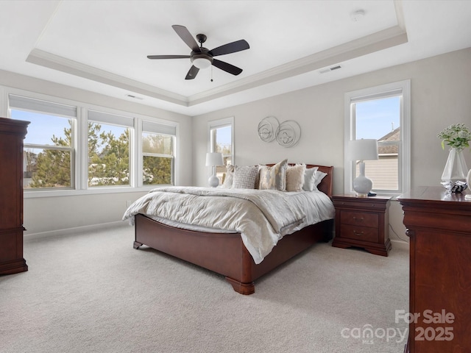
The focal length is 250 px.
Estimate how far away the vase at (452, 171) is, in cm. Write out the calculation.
Opposite edges: (462, 149), (449, 190)
Actual size ≈ 29.7 cm
Apparent size = √((462 - 449)² + (190 - 149)²) = 43 px
Depth = focal length × actual size / apparent size = 250 × 29.7 / 43 = 172.7 cm
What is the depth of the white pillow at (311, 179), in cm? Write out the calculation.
Opposite edges: (311, 167), (308, 191)
Actual size ≈ 35.3 cm
Apparent size = √((311 - 308)² + (191 - 167)²) = 24 px
Depth = focal length × actual size / apparent size = 250 × 35.3 / 24 = 367.7 cm
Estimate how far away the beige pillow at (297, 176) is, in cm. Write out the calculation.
Opposite edges: (296, 164), (296, 191)
Actual size ≈ 39.6 cm
Apparent size = 191 - 164 = 27 px
Depth = focal length × actual size / apparent size = 250 × 39.6 / 27 = 366.7 cm
